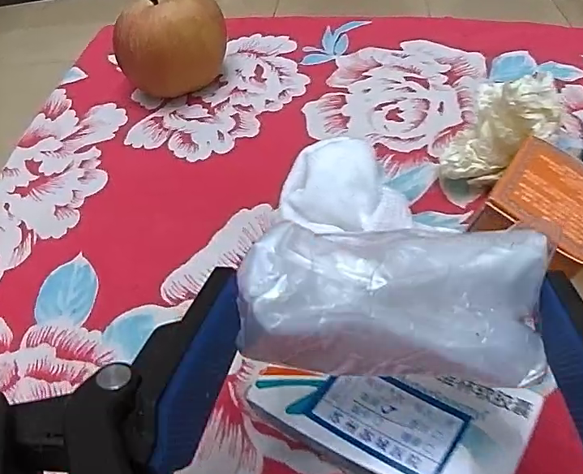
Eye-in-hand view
Does pixel (478, 427) appear closer to the camera than pixel (324, 257) in this picture? (yes/no)
Answer:
No.
depth check: pixel (331, 148) beyond pixel (569, 291)? (yes/no)
Answer:
Yes.
Give me the range from the camera to pixel (509, 243). Use cm. Just the number.
Answer:
10.3
What's the z-distance of pixel (220, 286) from the camera? Use cm. Just the number.
Answer:
10.9
